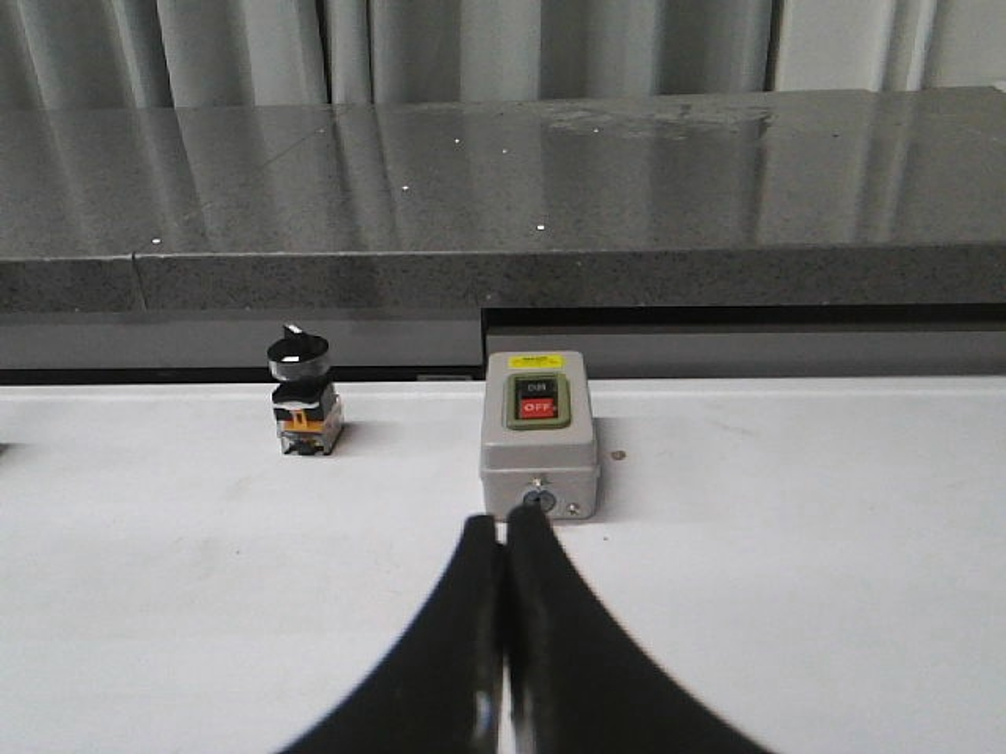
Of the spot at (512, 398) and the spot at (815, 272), the spot at (512, 398) is lower.
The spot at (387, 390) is 0.0 centimeters above the table.
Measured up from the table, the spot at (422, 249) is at 9.5 centimeters.
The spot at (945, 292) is 6.5 centimeters above the table.
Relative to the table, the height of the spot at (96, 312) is 5.5 centimeters.
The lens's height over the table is 25.7 centimeters.
